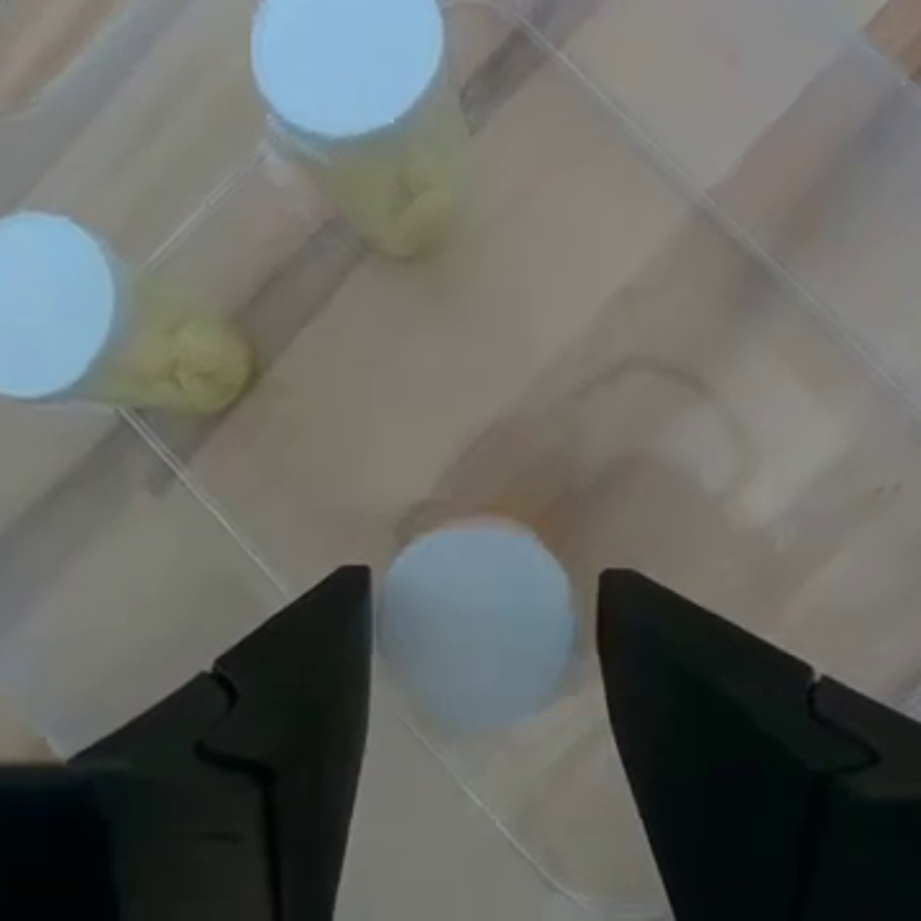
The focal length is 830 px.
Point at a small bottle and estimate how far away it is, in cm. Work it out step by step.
Pixel: (70, 328)
Edges: (92, 400), (104, 244)
Apparent size = √((104 - 92)² + (400 - 244)²) = 156 px
True size ≈ 2.3 cm
Depth = focal length · true size / apparent size = 830 · 2.3 / 156 = 12.2 cm
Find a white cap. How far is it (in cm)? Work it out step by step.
Pixel: (344, 52)
Edges: (254, 70), (441, 70)
Apparent size = 441 - 254 = 187 px
True size ≈ 2.5 cm
Depth = focal length · true size / apparent size = 830 · 2.5 / 187 = 11.1 cm
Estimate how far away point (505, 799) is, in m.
0.172
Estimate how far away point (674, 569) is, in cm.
16.9
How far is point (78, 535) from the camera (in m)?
0.181
